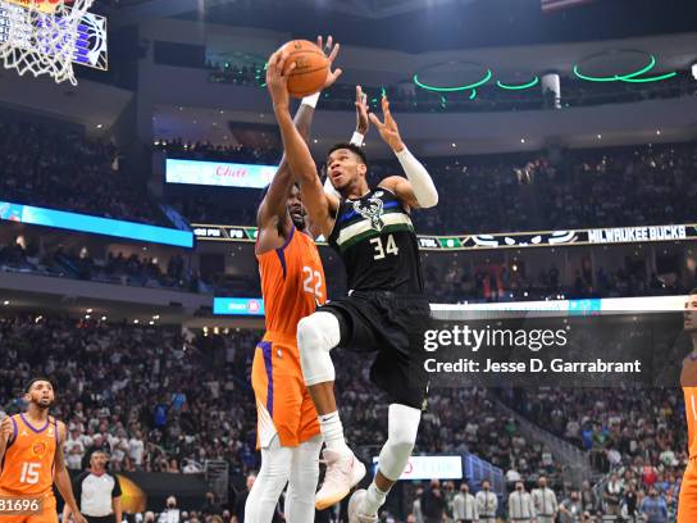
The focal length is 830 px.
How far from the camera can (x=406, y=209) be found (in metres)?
5.94

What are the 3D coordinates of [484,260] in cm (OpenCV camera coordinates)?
(648, -3, 3971)

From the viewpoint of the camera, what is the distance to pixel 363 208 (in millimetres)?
5759

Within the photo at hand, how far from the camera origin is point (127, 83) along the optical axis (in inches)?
1387

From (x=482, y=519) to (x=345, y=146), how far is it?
14.8 metres

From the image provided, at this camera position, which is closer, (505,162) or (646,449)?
(646,449)

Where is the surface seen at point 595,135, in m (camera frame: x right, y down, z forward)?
(11.36, -5.81, 38.55)

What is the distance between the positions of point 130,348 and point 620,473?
657 inches

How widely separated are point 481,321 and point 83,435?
11.6 meters

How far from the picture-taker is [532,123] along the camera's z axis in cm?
3789

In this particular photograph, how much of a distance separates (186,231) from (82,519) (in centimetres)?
2677

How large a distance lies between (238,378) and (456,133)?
1599cm

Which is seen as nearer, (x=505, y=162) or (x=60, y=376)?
(x=60, y=376)

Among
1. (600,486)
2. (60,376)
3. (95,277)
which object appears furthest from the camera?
(95,277)

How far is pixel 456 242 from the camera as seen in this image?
1454 inches

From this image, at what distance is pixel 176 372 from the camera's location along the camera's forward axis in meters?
28.3

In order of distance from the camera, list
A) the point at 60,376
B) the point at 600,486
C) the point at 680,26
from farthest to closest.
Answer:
the point at 680,26
the point at 60,376
the point at 600,486

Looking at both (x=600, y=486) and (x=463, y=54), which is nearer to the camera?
(x=600, y=486)

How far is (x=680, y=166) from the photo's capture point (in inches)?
1459

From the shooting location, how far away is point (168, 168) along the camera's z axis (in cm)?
3584

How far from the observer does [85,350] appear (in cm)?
2708

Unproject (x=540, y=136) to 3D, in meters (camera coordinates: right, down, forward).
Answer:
(8.86, -5.78, 38.67)

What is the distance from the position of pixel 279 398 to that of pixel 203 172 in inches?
1235
